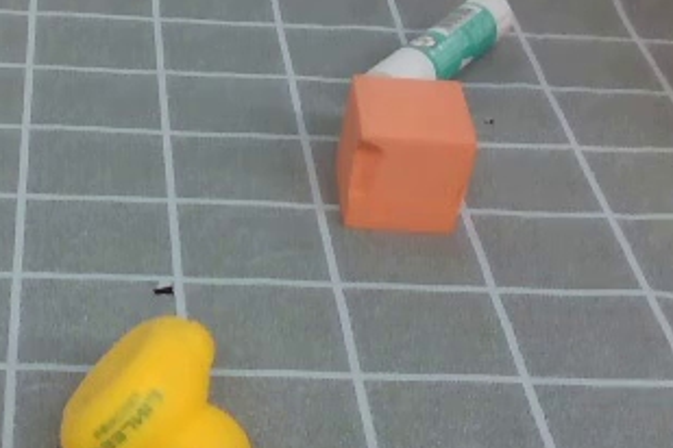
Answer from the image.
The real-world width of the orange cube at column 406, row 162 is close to 4.4 cm.
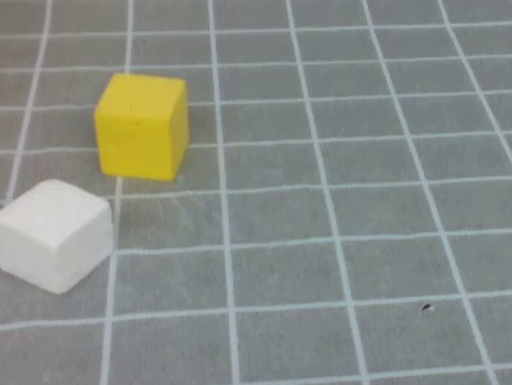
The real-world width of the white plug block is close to 4.6 cm.
